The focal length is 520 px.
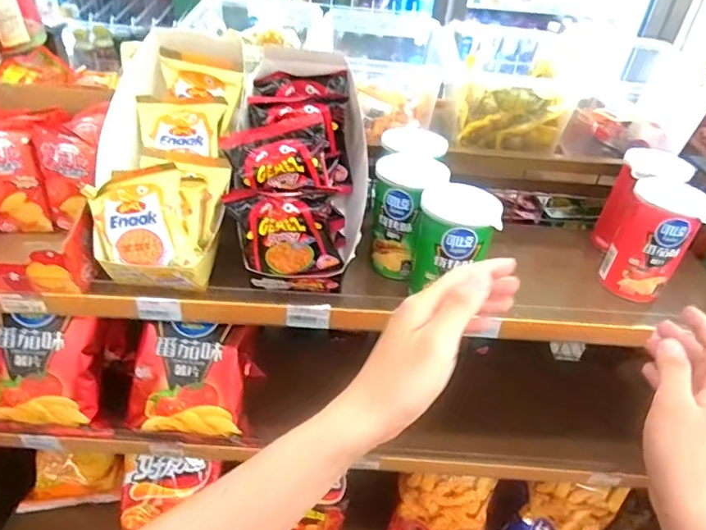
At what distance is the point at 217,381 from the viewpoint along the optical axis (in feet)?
2.049

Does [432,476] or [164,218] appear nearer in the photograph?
[164,218]

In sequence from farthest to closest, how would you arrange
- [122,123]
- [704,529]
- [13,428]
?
[13,428], [122,123], [704,529]

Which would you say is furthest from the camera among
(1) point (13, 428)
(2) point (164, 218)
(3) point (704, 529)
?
(1) point (13, 428)

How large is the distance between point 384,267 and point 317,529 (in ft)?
1.370

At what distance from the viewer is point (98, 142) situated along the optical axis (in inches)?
21.72

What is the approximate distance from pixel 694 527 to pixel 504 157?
19.07 inches

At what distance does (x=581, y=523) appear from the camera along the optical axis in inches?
28.38

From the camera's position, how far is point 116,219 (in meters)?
0.503

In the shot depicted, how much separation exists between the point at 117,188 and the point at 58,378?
272 mm

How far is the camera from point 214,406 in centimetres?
62.4

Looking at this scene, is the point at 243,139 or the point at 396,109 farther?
the point at 396,109

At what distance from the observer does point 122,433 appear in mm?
645

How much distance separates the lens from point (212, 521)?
320 millimetres

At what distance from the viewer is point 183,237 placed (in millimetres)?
523

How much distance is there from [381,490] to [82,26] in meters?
1.560

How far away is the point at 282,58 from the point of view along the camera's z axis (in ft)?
1.856

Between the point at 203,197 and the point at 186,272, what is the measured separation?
0.087m

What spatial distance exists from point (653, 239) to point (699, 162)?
21.9cm

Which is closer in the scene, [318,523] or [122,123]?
[122,123]

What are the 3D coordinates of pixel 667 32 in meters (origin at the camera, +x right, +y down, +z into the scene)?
(1.184, -0.869, 2.017)

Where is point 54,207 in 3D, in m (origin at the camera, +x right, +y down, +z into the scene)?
(-0.325, -0.061, 0.582)

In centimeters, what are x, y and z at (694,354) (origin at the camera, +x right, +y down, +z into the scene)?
(27.7, 7.3, 41.7)
